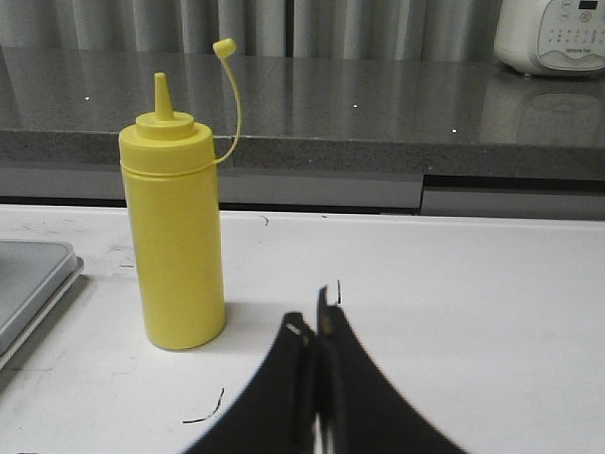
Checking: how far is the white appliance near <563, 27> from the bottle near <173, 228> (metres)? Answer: 0.737 m or so.
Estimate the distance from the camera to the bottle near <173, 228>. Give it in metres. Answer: Maybe 0.338 m.
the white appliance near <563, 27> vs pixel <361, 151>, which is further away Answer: The white appliance near <563, 27>, I'd say.
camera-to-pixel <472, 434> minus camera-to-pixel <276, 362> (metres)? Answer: Pixel <472, 434> sits 0.234 m further back.
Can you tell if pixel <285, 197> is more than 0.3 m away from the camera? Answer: Yep.
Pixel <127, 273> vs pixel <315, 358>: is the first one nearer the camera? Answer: Nope.
